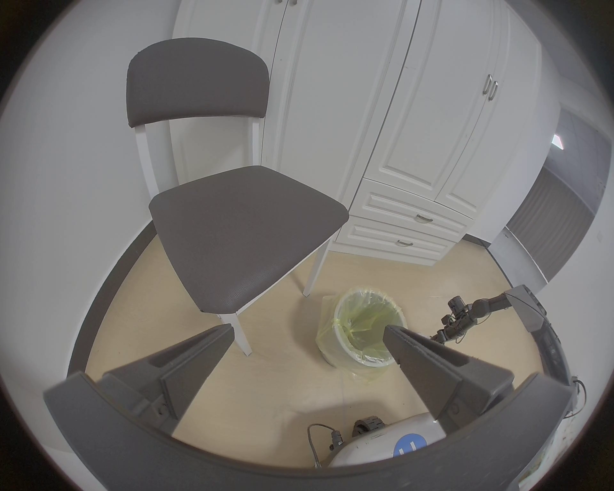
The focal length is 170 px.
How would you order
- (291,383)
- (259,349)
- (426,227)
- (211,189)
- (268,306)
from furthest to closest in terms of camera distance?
(426,227)
(268,306)
(259,349)
(291,383)
(211,189)

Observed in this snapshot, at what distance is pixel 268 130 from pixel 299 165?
16.9 cm

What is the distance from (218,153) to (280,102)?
299 mm

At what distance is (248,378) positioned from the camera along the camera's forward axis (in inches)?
16.99

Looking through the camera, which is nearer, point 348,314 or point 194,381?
point 194,381

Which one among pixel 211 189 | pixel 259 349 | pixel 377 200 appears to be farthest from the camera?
pixel 377 200

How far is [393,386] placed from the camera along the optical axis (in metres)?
0.469

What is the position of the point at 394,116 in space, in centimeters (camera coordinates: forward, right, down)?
(44.2, 30.4, -44.9)

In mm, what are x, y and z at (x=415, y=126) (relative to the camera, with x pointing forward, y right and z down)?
(454, 398, -436)

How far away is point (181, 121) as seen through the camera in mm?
436

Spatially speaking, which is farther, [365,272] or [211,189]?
[365,272]

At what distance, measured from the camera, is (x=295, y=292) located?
2.301 feet

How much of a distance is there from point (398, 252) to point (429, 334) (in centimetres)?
49.2

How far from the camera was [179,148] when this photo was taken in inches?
19.93

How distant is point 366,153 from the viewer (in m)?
0.548

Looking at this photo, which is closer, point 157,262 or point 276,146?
point 276,146

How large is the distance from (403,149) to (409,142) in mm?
38

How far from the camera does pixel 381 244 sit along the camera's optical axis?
0.877 m

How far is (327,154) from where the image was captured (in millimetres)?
559

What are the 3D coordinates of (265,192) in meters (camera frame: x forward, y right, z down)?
(0.387, -0.100, -0.130)

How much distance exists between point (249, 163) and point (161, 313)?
0.666m

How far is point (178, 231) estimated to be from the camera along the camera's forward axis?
0.813 ft

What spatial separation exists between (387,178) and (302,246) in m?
0.544
